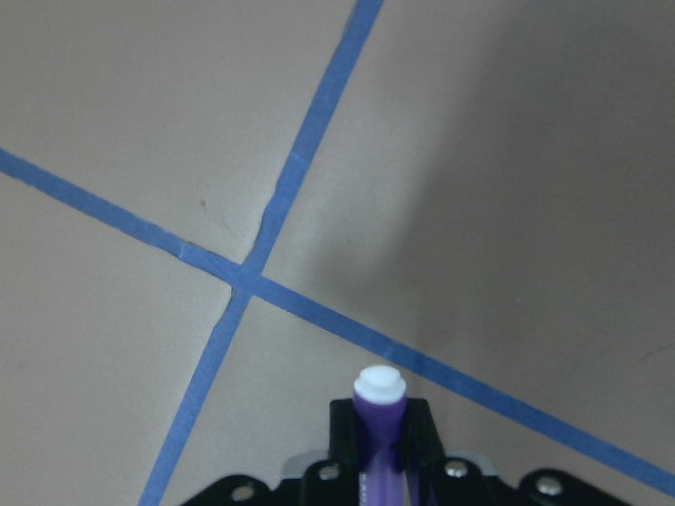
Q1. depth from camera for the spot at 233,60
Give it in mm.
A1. approx. 201 mm

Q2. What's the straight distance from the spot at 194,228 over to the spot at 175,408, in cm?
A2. approx. 8.9 cm

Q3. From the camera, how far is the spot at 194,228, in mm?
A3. approx. 217 mm

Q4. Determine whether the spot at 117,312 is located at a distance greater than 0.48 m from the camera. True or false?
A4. false

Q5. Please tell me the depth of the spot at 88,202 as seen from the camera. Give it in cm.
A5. approx. 21.8 cm

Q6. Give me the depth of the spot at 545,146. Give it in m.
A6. approx. 0.196 m

